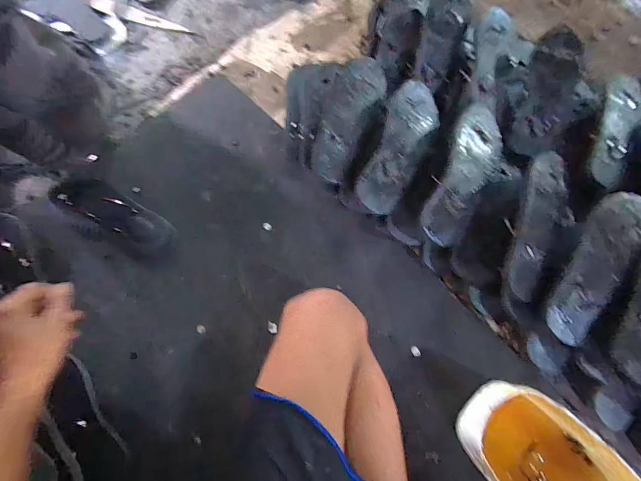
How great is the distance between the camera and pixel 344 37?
2.372 ft

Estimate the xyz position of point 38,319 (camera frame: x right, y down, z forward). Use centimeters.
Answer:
(-33.0, 9.3, 38.2)

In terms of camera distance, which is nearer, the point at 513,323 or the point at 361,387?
the point at 361,387

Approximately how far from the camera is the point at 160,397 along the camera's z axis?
49.1 cm

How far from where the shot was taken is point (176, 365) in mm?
509

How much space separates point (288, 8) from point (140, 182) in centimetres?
54.1

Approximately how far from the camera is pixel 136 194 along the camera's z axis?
63.8 cm

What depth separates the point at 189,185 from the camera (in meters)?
0.640

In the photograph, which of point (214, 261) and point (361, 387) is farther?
point (214, 261)

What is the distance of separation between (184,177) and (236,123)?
154mm

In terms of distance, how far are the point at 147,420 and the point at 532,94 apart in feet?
2.662

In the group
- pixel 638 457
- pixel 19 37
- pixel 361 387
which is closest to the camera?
pixel 361 387

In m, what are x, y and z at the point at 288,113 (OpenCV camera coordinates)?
(-0.064, -0.250, 0.641)

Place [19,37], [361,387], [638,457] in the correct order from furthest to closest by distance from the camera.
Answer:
[19,37] > [638,457] > [361,387]

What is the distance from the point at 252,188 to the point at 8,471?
1.576ft

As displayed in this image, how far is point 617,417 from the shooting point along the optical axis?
0.452m

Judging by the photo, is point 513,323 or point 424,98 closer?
point 513,323

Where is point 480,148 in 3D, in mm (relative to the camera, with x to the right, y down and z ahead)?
(258, -149, 529)

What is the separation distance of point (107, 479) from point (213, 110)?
65.8 cm

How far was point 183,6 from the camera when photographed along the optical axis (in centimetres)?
81.6

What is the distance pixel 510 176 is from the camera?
0.526 meters

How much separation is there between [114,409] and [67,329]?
0.537ft

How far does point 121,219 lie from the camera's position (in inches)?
24.24
